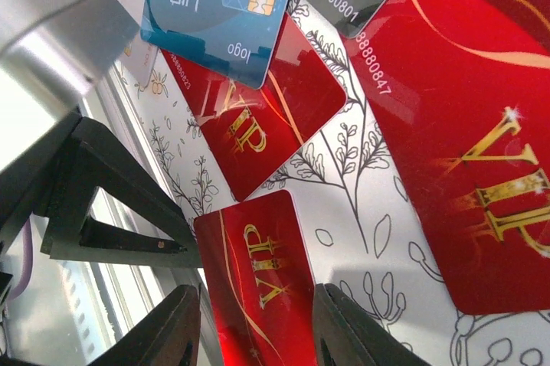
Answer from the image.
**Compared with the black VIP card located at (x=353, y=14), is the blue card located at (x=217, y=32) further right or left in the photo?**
left

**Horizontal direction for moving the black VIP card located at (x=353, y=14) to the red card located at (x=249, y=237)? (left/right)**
left

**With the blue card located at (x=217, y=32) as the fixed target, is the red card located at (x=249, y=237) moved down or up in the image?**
up

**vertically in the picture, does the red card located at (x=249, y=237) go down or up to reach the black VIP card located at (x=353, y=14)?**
up

